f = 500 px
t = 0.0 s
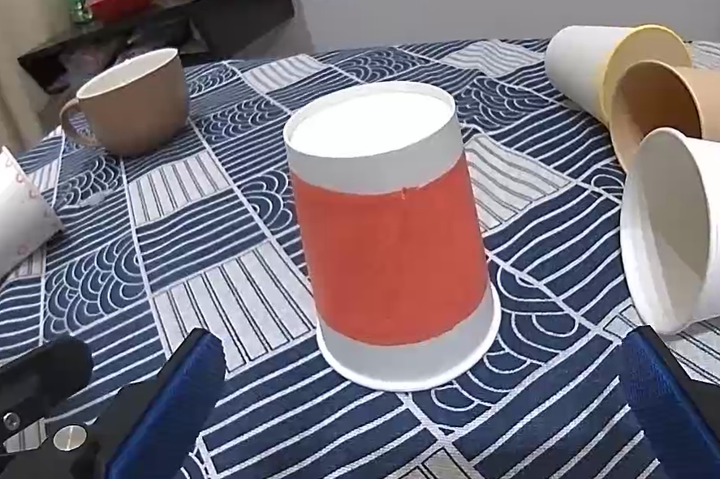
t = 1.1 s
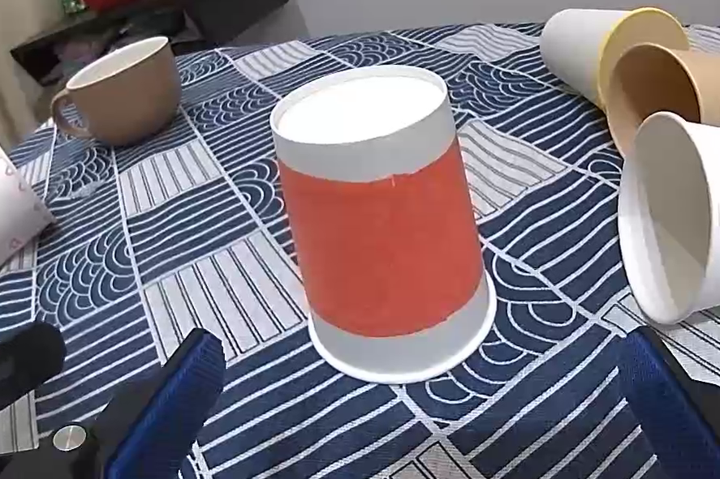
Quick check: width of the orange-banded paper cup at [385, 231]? Best guess: 5.7 cm.
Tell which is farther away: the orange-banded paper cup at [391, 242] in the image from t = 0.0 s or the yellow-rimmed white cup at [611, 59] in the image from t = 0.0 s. I think the yellow-rimmed white cup.
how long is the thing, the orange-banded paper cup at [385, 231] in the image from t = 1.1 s 10.9 cm end to end.
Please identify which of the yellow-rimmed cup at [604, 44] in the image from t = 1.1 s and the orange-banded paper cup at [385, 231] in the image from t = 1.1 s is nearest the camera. The orange-banded paper cup is closer.
